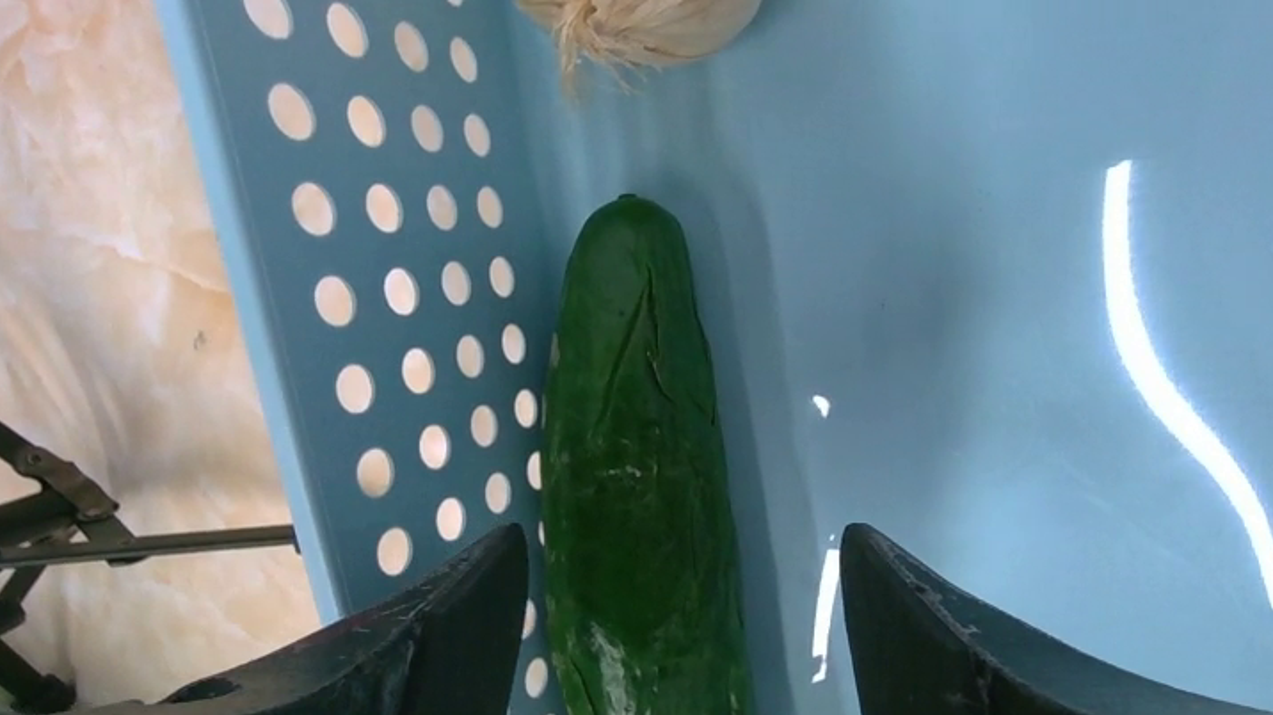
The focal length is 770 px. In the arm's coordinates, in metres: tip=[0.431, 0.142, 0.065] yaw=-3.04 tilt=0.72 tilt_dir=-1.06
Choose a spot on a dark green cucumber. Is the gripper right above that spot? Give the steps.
Dark green cucumber: pixel (644, 561)
Where the gripper would land: (714, 508)
Offset right in the picture ≈ -0.012 m
Offset up in the picture ≈ -0.010 m
Picture right, in the arm's axes = (cos(yaw), sin(yaw)) = (cos(-3.04), sin(-3.04)) = (-0.995, -0.101)
Picture up, in the arm's axes = (-sin(yaw), cos(yaw)) = (0.101, -0.995)
Move = offset right · picture right + offset up · picture up = -0.012 · (-0.995, -0.101) + (-0.010) · (0.101, -0.995) = (0.011, 0.011) m
Goal = tip + move = (0.431, 0.142) + (0.011, 0.011) = (0.442, 0.153) m
Length of the move = √(0.011² + 0.011²) = 0.016 m
Lined up (within 0.02 m)? 0.016 < 0.02, so yes
